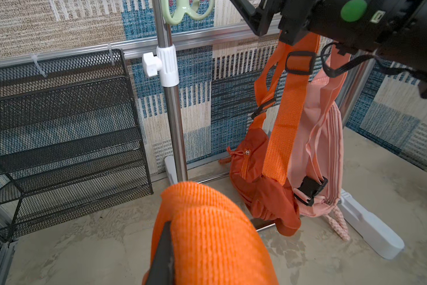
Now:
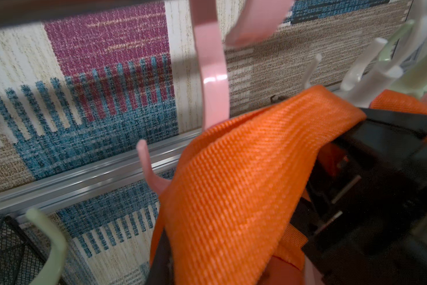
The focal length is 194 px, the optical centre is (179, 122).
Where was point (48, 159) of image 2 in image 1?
[136, 29]
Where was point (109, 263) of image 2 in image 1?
[155, 127]
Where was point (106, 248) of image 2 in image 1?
[155, 114]
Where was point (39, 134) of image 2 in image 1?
[135, 8]
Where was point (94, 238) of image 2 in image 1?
[150, 103]
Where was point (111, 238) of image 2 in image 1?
[160, 106]
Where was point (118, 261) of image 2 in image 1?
[161, 128]
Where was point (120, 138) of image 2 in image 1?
[177, 24]
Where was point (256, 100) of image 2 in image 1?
hidden
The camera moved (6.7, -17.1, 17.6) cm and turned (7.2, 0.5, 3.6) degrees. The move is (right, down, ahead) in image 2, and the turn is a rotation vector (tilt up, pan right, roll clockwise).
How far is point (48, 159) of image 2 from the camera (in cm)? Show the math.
Match in image 1: (136, 29)
Lens distortion: small, but non-square pixels can throw off triangulation
Depth by eye ≈ 25.2 cm
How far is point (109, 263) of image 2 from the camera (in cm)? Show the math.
Match in image 1: (155, 127)
Lens distortion: small, but non-square pixels can throw off triangulation
Depth by eye ≈ 38.3 cm
